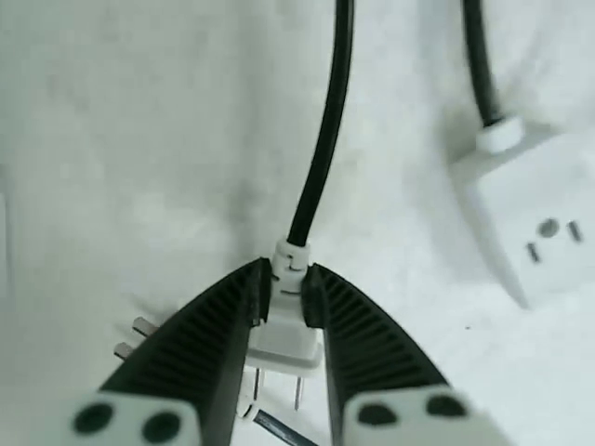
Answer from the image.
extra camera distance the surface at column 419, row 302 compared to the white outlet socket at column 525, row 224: 2cm
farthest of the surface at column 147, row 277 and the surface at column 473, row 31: the surface at column 147, row 277
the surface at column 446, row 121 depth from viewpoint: 12cm
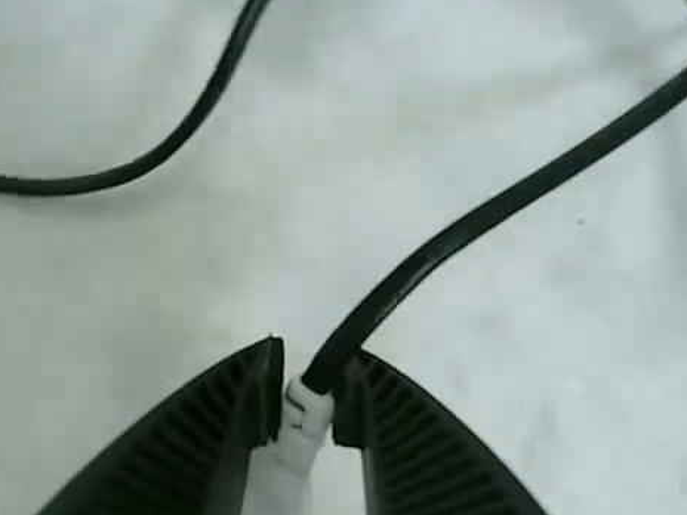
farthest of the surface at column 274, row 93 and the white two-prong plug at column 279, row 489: the white two-prong plug at column 279, row 489
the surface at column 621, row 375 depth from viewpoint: 16cm
